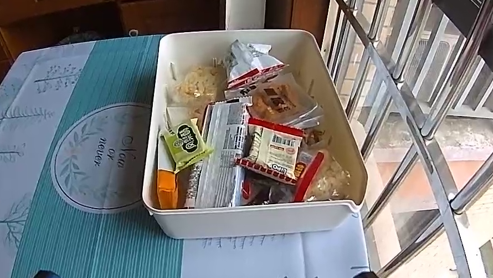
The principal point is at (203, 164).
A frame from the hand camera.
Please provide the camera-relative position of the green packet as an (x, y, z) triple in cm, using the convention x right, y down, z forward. (-2.5, -3.5, 39.1)
